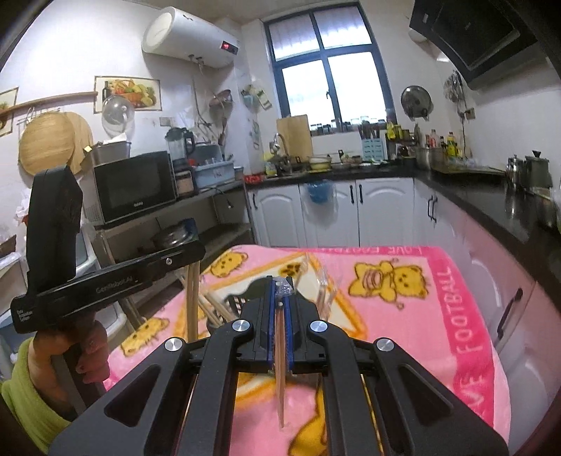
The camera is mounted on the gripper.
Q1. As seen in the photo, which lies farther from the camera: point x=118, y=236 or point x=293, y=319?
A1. point x=118, y=236

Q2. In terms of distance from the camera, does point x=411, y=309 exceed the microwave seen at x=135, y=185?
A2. no

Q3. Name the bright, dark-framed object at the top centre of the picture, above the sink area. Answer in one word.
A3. Window

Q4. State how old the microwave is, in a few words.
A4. Can't tell from the photo.

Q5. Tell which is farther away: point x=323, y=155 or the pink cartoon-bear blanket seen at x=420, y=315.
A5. point x=323, y=155

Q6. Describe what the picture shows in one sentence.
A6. A hand holds a black gripper device in a kitchen, in front of a pink cloth with cartoon bears where a dark container holds wooden utensils, with white cabinets and dark countertops behind.

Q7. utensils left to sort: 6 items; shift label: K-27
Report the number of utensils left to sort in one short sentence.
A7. There are 6 utensils left to sort.

